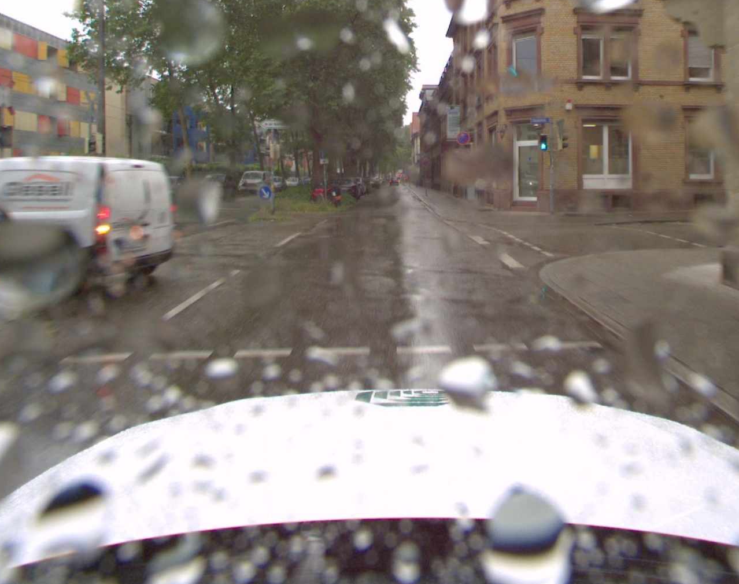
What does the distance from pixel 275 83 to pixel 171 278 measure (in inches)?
803

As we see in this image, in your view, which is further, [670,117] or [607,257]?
[670,117]

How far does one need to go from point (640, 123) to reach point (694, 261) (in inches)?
527

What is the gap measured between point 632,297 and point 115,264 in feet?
20.5

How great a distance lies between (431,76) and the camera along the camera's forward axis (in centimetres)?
2974

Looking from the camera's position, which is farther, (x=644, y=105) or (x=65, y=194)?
(x=644, y=105)

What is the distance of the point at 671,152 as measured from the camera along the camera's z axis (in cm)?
2008

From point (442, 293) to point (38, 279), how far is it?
504cm

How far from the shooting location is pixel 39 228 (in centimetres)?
725

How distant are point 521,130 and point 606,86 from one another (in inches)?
250

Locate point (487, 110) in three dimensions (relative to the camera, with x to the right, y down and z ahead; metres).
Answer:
(5.37, -8.04, 24.18)

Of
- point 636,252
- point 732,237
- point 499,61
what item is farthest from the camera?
point 499,61

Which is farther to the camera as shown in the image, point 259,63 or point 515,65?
point 259,63

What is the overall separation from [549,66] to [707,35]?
13903 mm

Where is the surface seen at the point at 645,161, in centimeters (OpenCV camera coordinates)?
(1038, -479, 2010)

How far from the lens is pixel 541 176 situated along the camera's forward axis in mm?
20330

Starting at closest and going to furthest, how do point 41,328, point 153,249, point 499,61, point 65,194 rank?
point 41,328 → point 65,194 → point 153,249 → point 499,61

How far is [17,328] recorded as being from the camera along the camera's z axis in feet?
19.4

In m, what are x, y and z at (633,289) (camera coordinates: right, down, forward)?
(3.28, -0.05, 6.96)

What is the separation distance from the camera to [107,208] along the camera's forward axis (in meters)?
7.14

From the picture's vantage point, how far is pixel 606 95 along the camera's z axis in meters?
19.6

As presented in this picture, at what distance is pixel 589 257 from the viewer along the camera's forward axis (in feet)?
32.8

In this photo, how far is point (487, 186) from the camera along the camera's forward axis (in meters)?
24.6
